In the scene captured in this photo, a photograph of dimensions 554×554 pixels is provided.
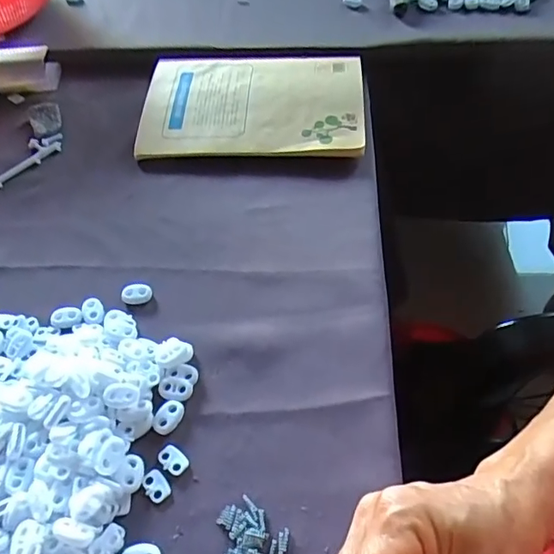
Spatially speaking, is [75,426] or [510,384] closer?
[75,426]

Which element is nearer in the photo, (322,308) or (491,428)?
(322,308)

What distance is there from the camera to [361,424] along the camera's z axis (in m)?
0.329

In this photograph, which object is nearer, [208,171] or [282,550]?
[282,550]

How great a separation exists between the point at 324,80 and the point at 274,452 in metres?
0.357

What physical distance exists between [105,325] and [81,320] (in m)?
0.020

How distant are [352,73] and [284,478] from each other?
371 mm

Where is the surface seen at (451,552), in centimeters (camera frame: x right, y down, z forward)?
(7.1, 11.3, 21.4)

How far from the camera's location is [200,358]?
1.188ft

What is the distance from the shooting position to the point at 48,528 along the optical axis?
0.289 m

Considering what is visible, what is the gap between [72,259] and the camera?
1.388ft

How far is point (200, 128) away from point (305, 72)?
125 millimetres

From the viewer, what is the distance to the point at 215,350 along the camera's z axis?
36.6cm

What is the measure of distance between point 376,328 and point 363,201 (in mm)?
119

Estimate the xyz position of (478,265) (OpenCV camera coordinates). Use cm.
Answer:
(34.7, -2.0, 89.9)

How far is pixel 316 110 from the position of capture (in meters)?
0.479

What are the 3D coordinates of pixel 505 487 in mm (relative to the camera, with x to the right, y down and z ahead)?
(104, 96, 239)

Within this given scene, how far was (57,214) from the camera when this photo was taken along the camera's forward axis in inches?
18.05

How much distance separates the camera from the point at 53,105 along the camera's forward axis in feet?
1.747

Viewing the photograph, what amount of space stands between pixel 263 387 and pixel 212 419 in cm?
3.9

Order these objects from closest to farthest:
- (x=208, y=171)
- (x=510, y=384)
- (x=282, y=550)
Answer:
(x=282, y=550) < (x=208, y=171) < (x=510, y=384)

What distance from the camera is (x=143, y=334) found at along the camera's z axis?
0.371 m

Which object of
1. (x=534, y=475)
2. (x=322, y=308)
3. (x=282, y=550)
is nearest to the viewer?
(x=534, y=475)
